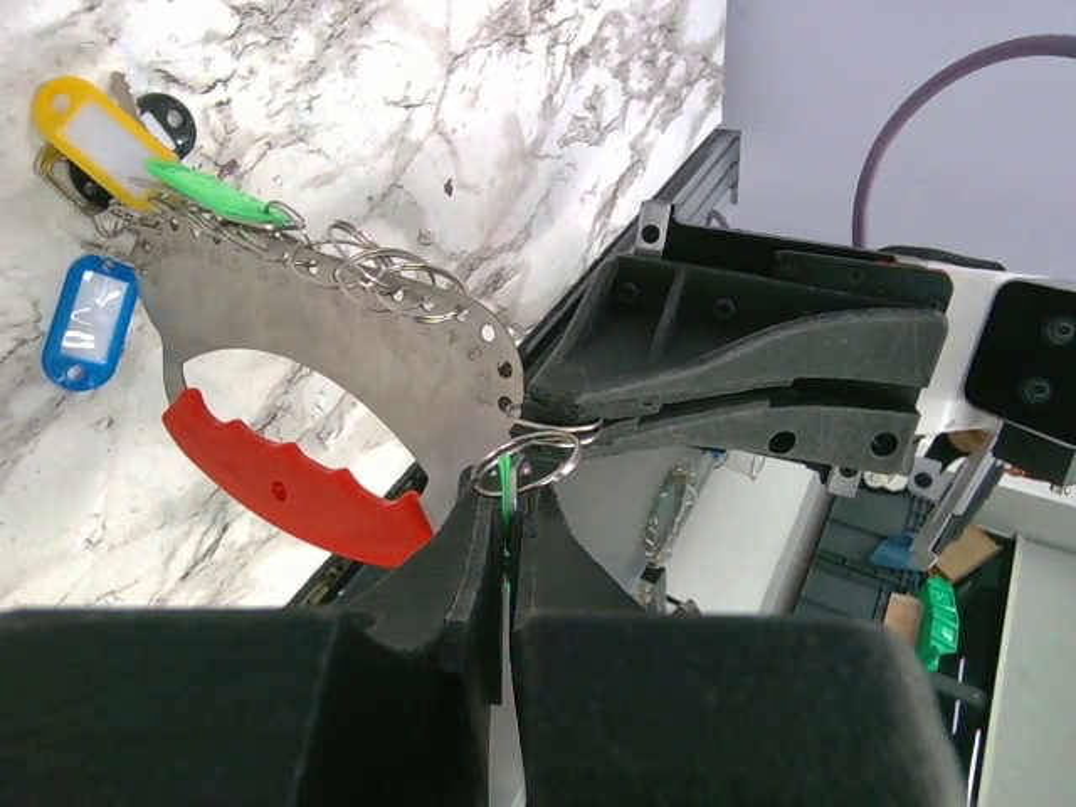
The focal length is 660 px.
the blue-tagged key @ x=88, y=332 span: 1.9 inches
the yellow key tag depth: 7.7 inches
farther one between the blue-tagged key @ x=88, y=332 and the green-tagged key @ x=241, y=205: the blue-tagged key
